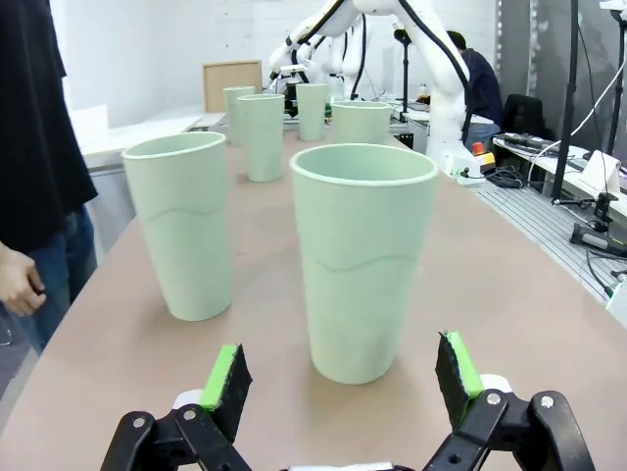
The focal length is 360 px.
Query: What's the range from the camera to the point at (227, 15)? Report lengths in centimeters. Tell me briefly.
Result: Seen from the camera, the point at (227, 15) lies at a depth of 304.5 cm.
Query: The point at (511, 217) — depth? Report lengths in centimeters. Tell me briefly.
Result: The point at (511, 217) lies at roughly 85.9 cm from the camera.
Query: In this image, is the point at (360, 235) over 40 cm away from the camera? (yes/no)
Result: No
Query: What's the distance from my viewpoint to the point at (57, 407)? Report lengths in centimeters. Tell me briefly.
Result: From where the picture was taken, the point at (57, 407) is about 21.0 cm away.
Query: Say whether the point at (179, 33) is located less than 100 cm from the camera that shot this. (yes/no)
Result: No
